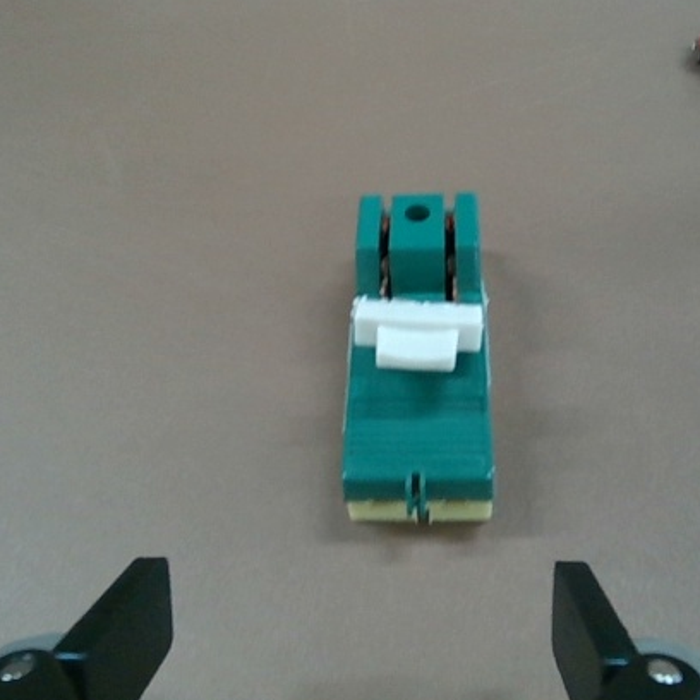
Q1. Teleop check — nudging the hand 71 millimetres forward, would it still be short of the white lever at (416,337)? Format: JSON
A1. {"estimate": false}

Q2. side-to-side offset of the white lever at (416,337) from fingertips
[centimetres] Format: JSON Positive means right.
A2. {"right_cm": 1.4}

